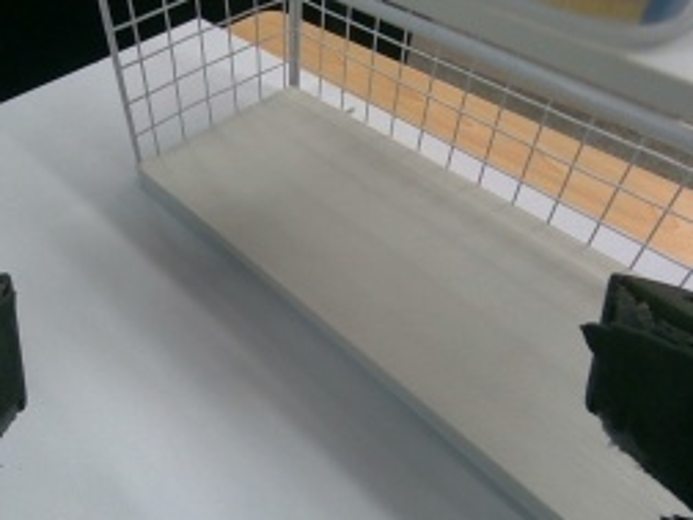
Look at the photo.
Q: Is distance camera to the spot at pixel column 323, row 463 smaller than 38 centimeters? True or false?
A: true
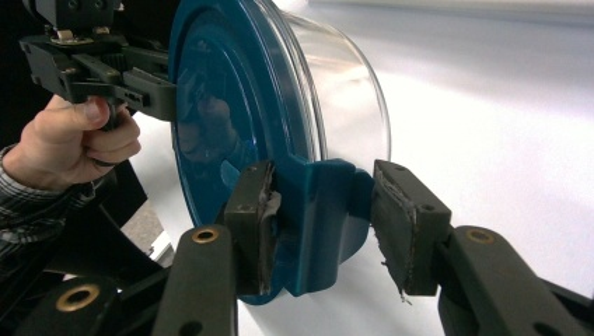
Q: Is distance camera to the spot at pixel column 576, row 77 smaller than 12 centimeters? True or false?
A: false
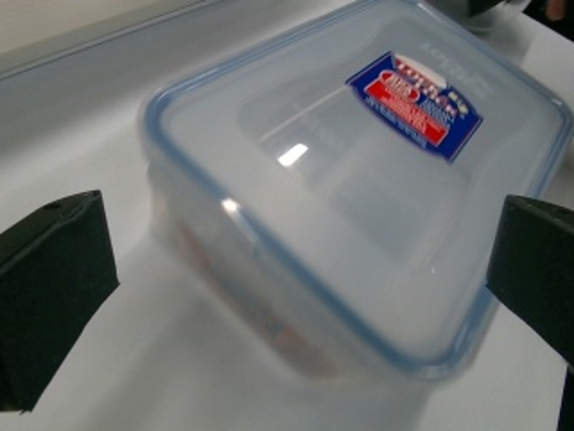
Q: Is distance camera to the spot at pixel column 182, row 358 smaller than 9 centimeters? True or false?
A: false
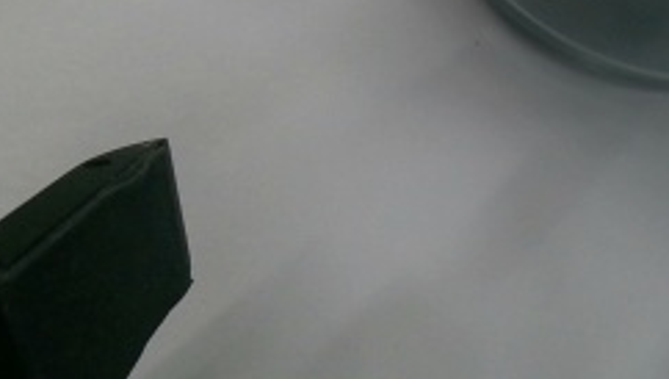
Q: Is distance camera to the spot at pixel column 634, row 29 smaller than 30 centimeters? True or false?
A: true
